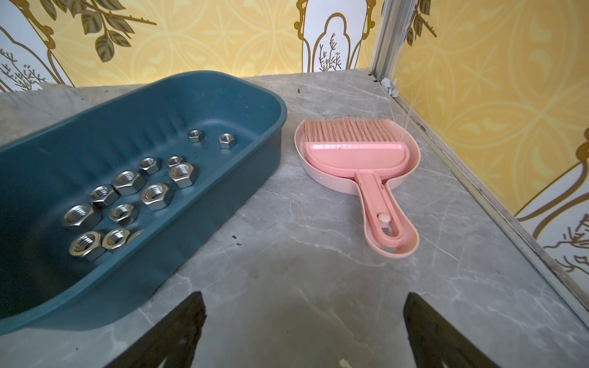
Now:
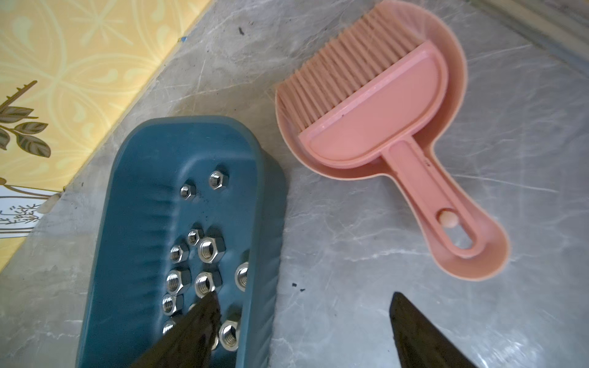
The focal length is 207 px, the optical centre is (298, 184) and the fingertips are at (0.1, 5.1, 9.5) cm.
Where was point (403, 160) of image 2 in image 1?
[367, 181]
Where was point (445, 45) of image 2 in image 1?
[412, 148]
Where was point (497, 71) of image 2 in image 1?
[437, 181]
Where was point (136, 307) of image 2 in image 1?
[70, 173]
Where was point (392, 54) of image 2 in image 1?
[381, 138]
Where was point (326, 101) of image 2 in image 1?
[332, 137]
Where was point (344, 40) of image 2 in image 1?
[357, 122]
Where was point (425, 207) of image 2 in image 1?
[371, 206]
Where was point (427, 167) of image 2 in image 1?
[381, 189]
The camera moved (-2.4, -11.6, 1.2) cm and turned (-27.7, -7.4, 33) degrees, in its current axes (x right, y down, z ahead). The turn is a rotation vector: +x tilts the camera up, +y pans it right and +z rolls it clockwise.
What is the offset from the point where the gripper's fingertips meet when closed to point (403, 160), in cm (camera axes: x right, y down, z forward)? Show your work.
In image 1: (367, 181)
Lens distortion: small
With the camera's turn undone = (367, 181) rotated by (27.7, 7.4, -33) degrees = (365, 15)
Shift in y = 15 − 160 = -145 px
Pixels from centre = 15 − 184 = -169 px
Depth = (focal length × move down − pixels from centre × move ahead) / shift = (207 × (-11.6) − (-169) × 1.2) / (-145) = (-2401.2 − (-202.8)) / (-145) = -2198.4 / (-145) = 15.2 cm
Right of the camera = (x − centre x) × depth / focal length = (403 − 298) × 15.2 / 207 = 7.7 cm
Down from the camera = (y − centre y) × depth / focal length = (160 − 184) × 15.2 / 207 = -1.8 cm
Offset = (right, down, depth) − fingertips = (7.7, -1.8, 15.2) − (0.1, 5.1, 9.5) = (7.6, -6.9, 5.7) cm
If I closed now, would that point be between the fingertips? no
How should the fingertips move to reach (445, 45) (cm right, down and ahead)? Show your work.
In image 1: (412, 148)
Lens distortion: small
With the camera's turn undone = (412, 148) rotated by (27.7, 7.4, -33) degrees = (405, -84)
Shift in y = -84 − 45 = -129 px
Pixels from centre = -84 − 184 = -268 px
Depth = (focal length × move down − pixels from centre × move ahead) / shift = (207 × (-11.6) − (-268) × 1.2) / (-129) = (-2401.2 − (-321.6)) / (-129) = -2079.6 / (-129) = 16.1 cm
Right of the camera ≈ 11.4 cm
Down from the camera ≈ -10.1 cm
Offset = (right, down, depth) − fingertips = (11.4, -10.1, 16.1) − (0.1, 5.1, 9.5) = (11.3, -15.2, 6.6) cm
If I closed now, would that point be between the fingertips? no
